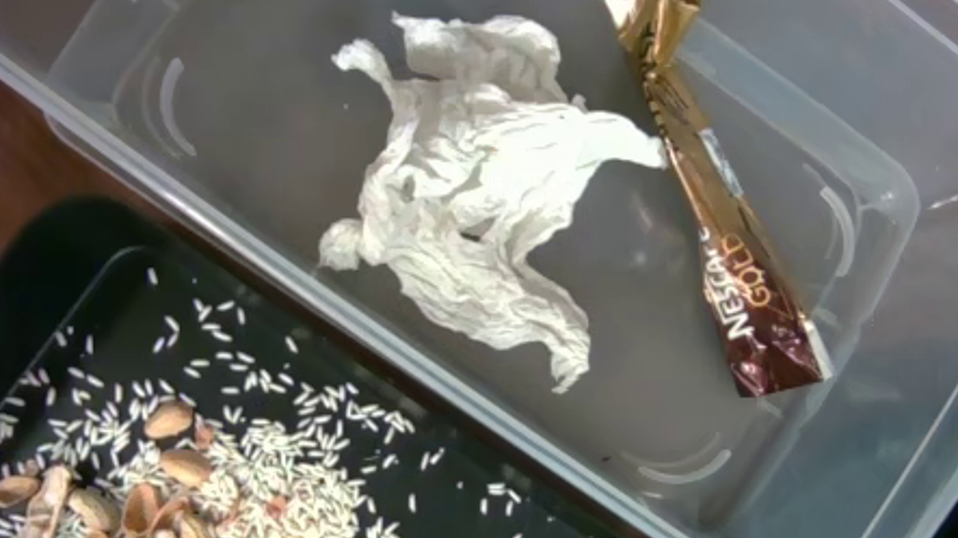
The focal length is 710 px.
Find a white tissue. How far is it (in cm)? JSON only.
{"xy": [479, 173], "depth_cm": 24.6}
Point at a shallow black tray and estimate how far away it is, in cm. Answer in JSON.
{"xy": [72, 286], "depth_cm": 26.7}
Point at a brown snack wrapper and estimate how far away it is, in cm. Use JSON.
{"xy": [777, 357], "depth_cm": 27.1}
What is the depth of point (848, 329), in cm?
30.0
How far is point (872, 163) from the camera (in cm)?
30.1
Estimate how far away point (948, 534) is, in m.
0.30
